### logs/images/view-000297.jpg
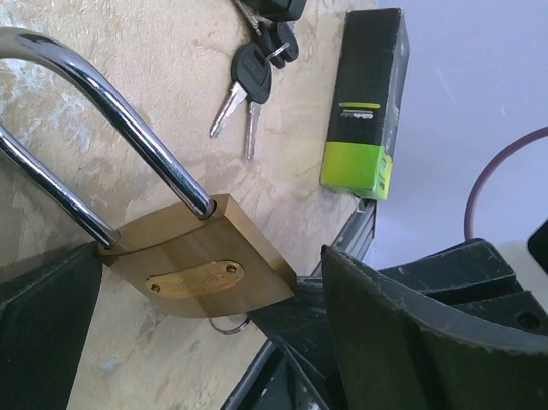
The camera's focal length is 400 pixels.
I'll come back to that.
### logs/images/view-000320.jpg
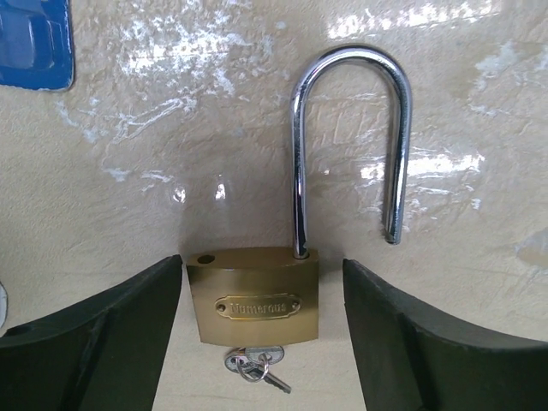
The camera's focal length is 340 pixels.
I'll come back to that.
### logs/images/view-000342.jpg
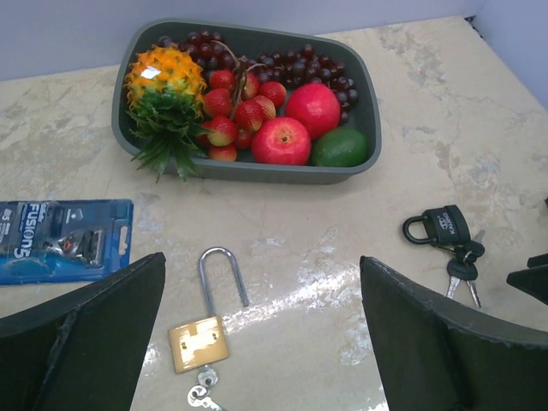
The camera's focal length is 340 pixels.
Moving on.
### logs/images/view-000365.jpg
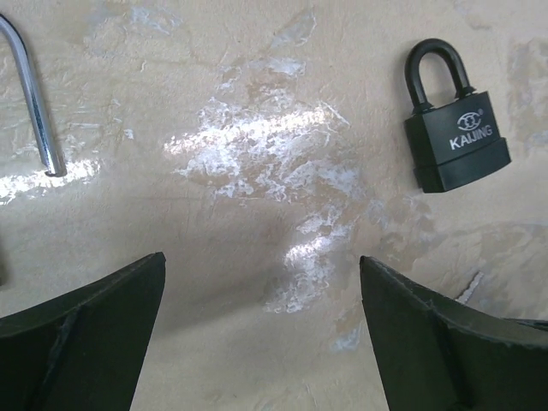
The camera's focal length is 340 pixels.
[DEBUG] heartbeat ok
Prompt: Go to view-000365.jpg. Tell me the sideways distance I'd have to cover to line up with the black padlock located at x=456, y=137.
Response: Right by 11.1cm

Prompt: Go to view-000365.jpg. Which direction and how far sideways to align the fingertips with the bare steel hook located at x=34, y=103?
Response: Left by 10.2cm

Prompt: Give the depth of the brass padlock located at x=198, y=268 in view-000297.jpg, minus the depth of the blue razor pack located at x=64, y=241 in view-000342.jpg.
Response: -24.7cm

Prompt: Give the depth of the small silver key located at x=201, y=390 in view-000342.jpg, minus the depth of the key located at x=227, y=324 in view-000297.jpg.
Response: 8.3cm

